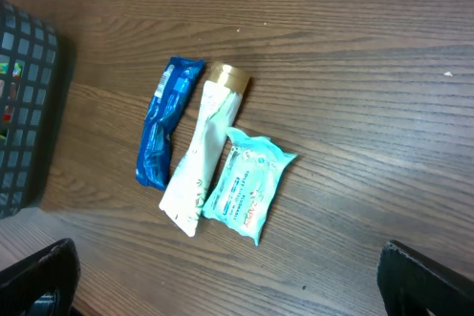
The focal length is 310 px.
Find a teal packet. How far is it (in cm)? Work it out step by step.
Pixel: (239, 201)
Endpoints: (226, 224), (264, 137)
Size in pixels = √((264 - 226)² + (224 - 137)²) = 95 px
Real size ≈ 11.2 cm
Depth = focal length × real size / size in pixels = 310 × 11.2 / 95 = 36.5 cm
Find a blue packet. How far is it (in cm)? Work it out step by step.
Pixel: (183, 69)
Endpoints: (145, 186), (184, 58)
Size in pixels = √((184 - 145)² + (186 - 58)²) = 134 px
Real size ≈ 18.9 cm
Depth = focal length × real size / size in pixels = 310 × 18.9 / 134 = 43.7 cm
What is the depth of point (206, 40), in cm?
43.1
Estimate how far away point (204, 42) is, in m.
0.432
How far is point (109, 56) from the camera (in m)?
0.523
